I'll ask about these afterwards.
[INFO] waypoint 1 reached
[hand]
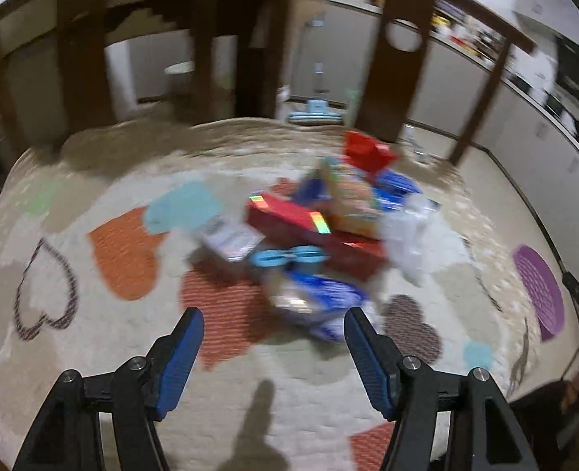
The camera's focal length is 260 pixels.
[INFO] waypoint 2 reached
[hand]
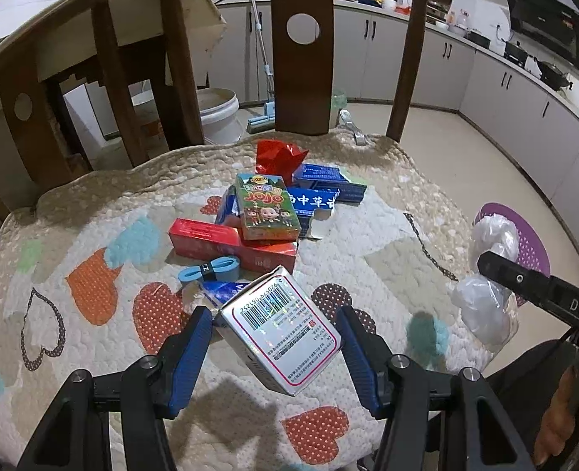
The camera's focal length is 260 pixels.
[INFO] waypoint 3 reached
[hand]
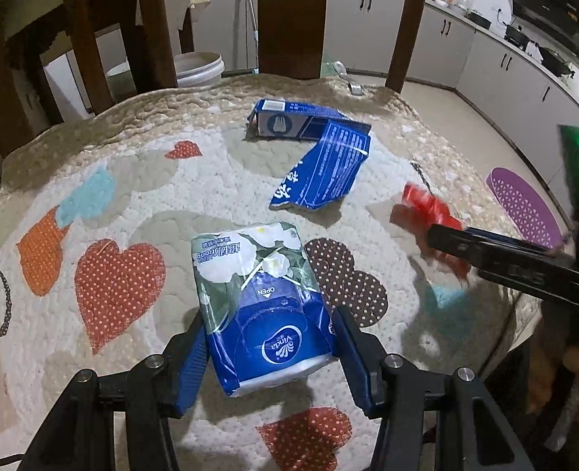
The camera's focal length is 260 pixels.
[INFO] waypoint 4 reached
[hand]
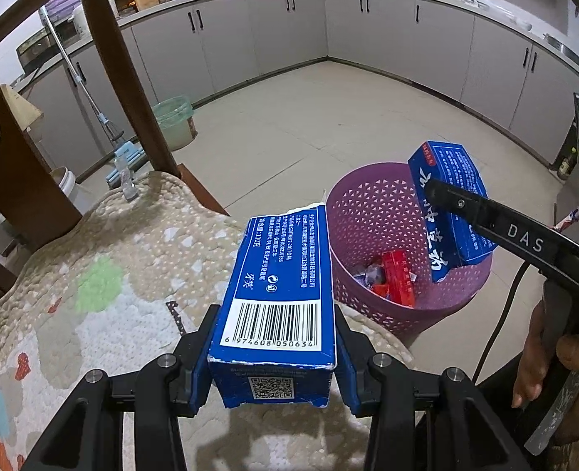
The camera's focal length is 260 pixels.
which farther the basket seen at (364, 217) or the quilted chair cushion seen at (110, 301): The basket.
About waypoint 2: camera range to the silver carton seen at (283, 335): 94 mm.
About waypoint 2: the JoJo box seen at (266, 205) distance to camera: 256 mm.
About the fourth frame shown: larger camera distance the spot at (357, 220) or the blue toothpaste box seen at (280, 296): The spot at (357, 220).
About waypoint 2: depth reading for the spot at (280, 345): 92 mm.
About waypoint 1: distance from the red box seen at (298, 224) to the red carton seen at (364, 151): 135 mm.
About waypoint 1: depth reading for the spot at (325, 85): 1394 mm.
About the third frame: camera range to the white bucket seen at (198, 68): 659 mm.
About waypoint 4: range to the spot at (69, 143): 943 mm.
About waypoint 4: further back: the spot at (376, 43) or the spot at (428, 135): The spot at (376, 43).
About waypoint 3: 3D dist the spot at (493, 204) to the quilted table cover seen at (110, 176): 456 mm.
